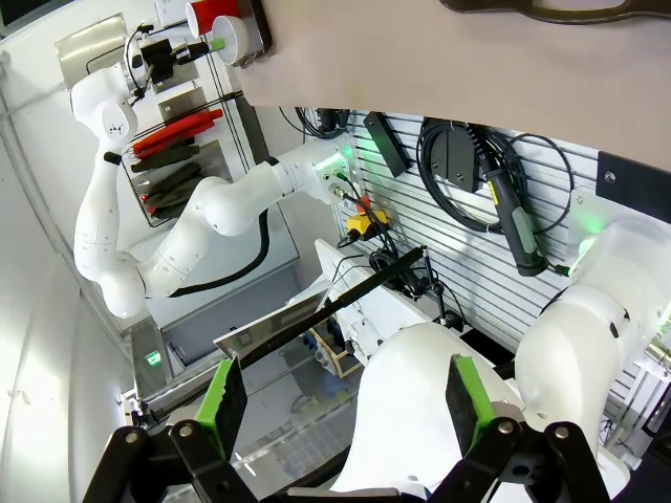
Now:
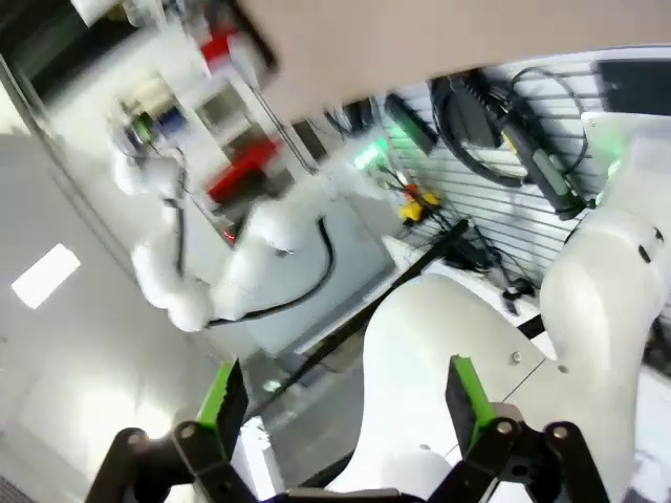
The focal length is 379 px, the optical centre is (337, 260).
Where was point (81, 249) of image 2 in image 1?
out of view
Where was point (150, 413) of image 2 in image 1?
[35, 365]
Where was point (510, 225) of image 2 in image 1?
[457, 262]
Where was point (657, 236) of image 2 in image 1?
[625, 316]
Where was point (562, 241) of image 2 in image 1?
[511, 292]
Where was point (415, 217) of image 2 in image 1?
[362, 230]
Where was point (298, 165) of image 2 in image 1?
[231, 140]
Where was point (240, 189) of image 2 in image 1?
[168, 151]
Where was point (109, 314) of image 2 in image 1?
[12, 254]
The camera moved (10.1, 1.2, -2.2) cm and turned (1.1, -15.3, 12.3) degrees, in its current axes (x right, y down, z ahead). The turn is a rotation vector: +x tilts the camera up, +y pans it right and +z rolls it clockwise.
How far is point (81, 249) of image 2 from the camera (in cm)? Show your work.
In image 1: out of view, so can't triangulate
Depth by eye ≈ 334.9 cm
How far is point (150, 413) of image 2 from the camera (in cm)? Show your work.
In image 1: (35, 365)
Lens distortion: too large to triangulate
Depth by eye ≈ 247.3 cm
